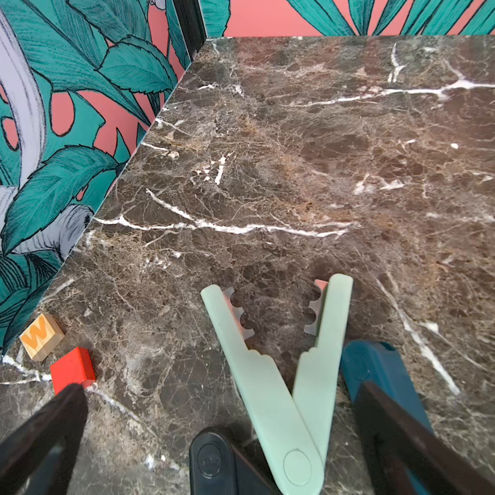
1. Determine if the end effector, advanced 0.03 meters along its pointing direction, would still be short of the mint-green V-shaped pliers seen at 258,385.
Yes
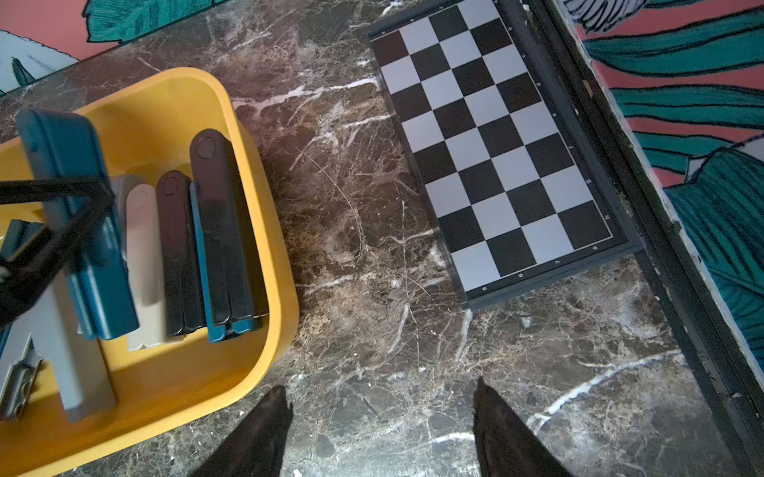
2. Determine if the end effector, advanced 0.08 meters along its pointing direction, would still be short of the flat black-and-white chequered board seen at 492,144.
Yes
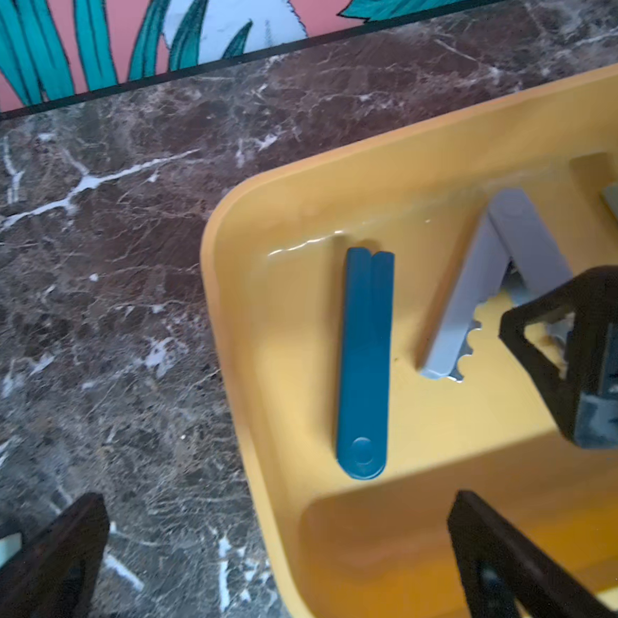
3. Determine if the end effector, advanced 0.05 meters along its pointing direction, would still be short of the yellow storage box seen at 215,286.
Yes
